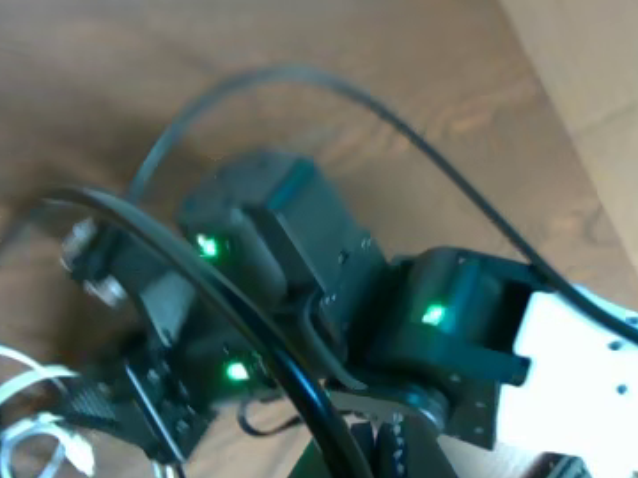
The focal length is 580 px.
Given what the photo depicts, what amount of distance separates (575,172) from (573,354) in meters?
0.731

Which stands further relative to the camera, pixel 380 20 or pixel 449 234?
pixel 380 20

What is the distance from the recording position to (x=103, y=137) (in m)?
0.477

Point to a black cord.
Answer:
(231, 305)

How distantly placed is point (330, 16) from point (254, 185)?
0.484m

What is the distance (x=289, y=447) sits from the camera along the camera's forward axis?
0.476 m

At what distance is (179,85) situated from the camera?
53.0 cm

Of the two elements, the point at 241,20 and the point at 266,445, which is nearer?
the point at 266,445

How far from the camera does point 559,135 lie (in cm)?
87.7

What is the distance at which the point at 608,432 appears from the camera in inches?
8.41

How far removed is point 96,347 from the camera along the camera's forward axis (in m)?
0.420

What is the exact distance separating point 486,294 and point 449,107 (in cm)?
54.1

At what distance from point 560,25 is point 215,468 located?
784 millimetres

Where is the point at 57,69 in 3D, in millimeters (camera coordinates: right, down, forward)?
(-204, -133, 474)

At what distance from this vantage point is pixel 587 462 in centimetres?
64.4

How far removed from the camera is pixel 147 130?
1.639ft

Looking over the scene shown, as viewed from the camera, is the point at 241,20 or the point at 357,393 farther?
the point at 241,20

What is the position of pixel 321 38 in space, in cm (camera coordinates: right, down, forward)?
(0.4, -22.5, 65.0)
